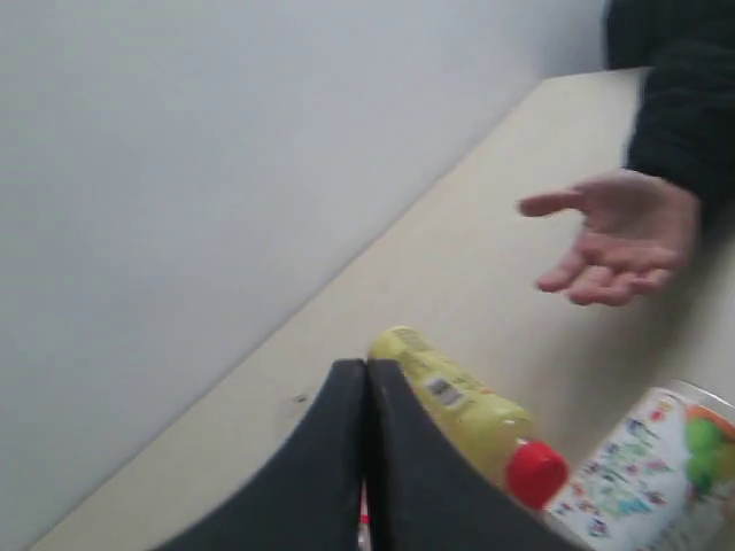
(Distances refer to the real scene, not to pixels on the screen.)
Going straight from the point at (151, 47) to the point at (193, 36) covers 4.9 centimeters.
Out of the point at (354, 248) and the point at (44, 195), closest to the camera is the point at (44, 195).
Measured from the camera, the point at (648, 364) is 45.0 centimeters away.
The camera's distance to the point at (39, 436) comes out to 58.7 centimeters.
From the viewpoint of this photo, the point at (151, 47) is 59.5 centimeters away.
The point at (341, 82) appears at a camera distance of 74.1 centimeters.
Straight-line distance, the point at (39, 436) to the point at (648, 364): 58.3 centimeters.
